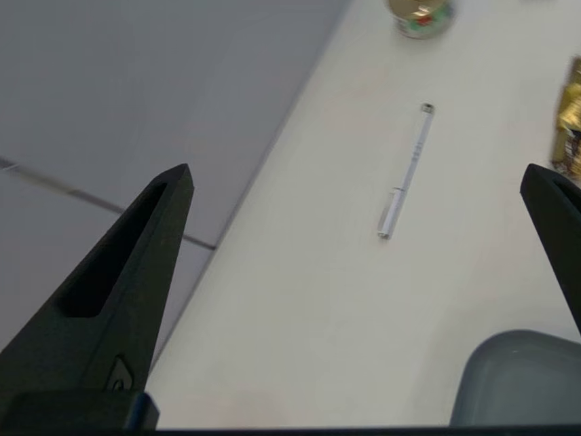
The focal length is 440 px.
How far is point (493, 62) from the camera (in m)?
0.421
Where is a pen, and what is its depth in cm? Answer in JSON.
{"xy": [407, 173], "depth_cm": 41.6}
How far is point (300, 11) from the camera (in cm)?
46.1
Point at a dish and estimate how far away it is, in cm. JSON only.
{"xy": [525, 382], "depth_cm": 31.5}
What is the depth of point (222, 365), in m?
0.422
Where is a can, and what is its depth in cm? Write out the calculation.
Position in the image: (421, 1)
Edge pixels: (386, 4), (451, 1)
Span in pixels = √((451 − 386)² + (4 − 1)²) = 65 px
Real span ≈ 6.5 cm
Distance = focal length × real span / span in pixels = 440 × 6.5 / 65 = 44.0 cm
